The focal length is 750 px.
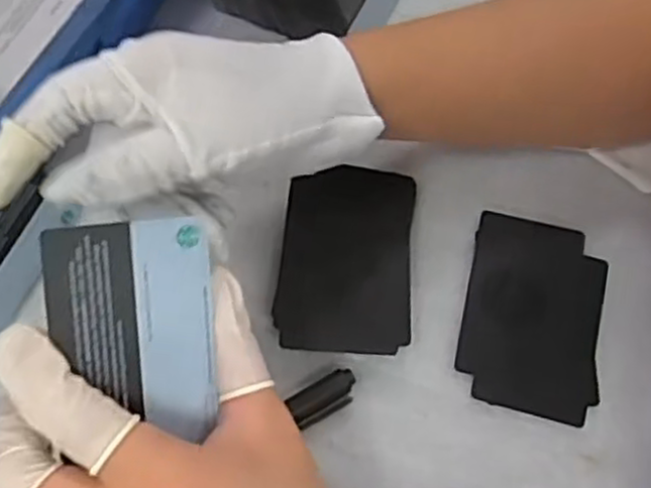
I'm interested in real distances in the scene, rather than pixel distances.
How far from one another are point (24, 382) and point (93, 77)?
0.364 ft

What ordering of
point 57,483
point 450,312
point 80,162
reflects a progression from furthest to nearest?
point 450,312, point 80,162, point 57,483

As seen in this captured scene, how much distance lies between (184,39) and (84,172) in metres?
0.061

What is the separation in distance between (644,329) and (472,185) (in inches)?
4.32

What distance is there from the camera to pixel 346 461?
0.334 meters

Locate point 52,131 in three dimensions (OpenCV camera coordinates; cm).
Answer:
(-9.9, -4.1, 27.8)

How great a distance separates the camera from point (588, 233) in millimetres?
374

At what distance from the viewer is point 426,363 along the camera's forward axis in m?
0.353

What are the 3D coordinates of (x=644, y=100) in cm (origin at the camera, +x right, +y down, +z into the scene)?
(14.8, -6.7, 34.3)

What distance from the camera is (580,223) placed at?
0.376 metres

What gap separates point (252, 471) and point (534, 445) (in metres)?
0.149

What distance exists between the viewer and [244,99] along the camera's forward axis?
281 mm

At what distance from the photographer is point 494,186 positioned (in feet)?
1.255

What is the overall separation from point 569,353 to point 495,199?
86mm

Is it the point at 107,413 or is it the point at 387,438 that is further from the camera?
the point at 387,438

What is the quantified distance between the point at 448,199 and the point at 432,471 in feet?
0.441

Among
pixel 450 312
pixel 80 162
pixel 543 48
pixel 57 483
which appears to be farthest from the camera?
pixel 450 312

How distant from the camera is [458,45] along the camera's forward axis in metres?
0.324

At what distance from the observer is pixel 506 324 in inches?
14.12

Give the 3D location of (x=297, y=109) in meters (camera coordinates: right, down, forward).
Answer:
(-0.011, -0.052, 0.289)

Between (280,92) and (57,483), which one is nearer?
(57,483)

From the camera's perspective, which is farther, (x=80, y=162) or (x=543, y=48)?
(x=543, y=48)

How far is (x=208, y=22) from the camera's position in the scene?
42.7 cm
